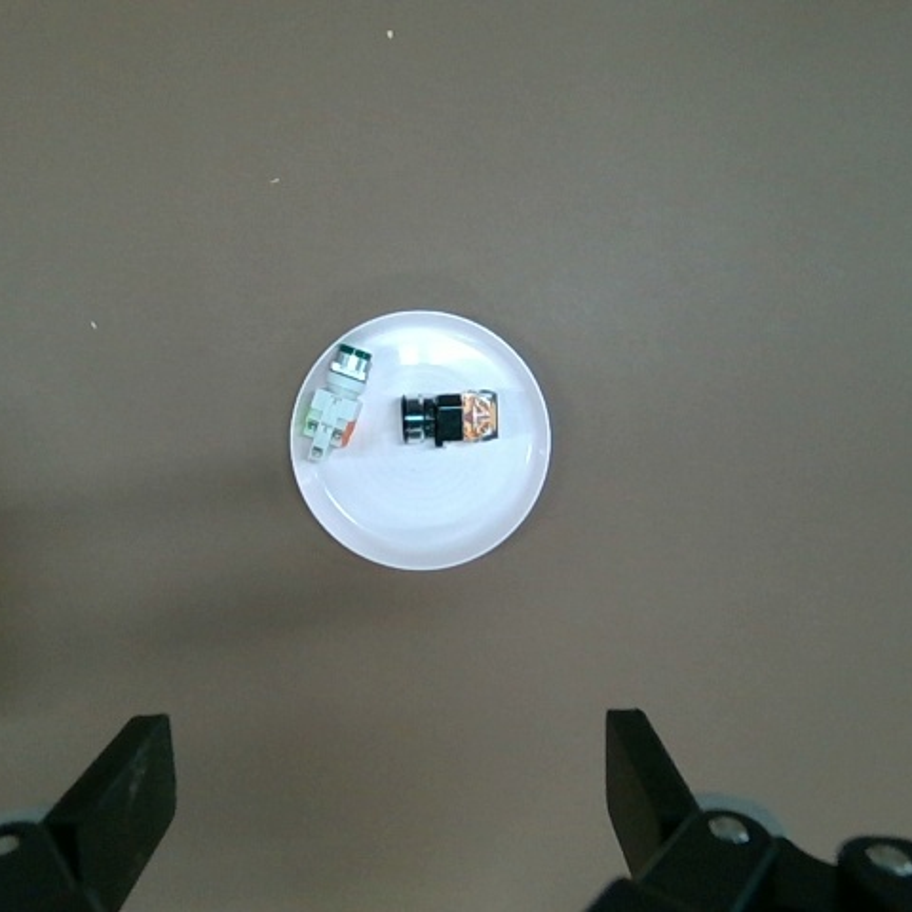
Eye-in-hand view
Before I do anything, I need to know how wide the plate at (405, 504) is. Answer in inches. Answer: 7.2 inches
